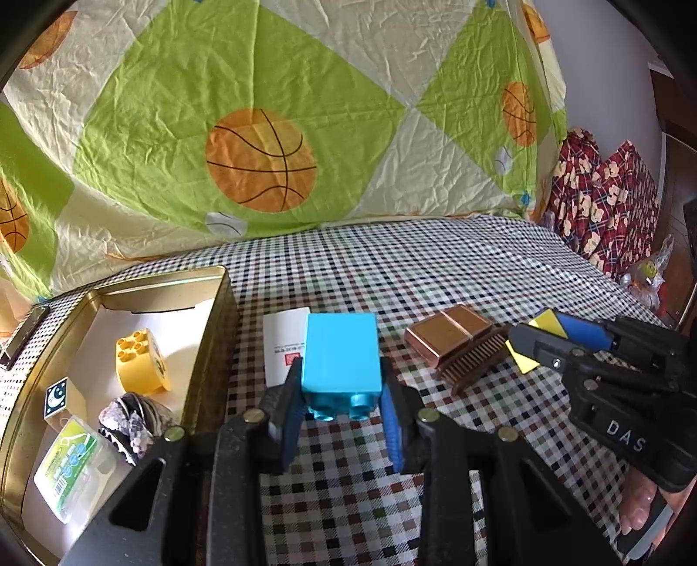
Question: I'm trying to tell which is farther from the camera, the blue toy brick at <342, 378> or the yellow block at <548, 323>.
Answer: The yellow block.

